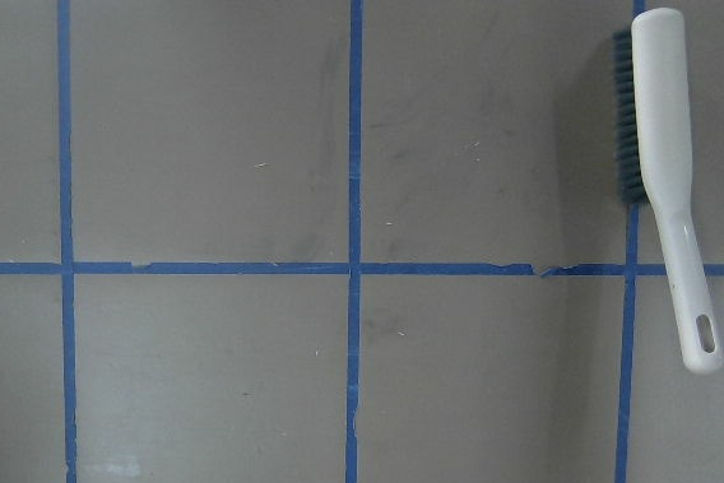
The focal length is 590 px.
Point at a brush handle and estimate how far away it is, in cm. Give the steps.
Location: (696, 324)
Opposite edges: (675, 211), (706, 373)
Span in the image = √((706 − 675)² + (373 − 211)²) = 165 px
Actual span ≈ 12.2 cm
Distance from the camera = focal length × actual span ÷ span in the image = 590 × 12.2 ÷ 165 = 43.6 cm
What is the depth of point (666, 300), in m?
0.509
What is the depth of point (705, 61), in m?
0.492
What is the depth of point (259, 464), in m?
0.518
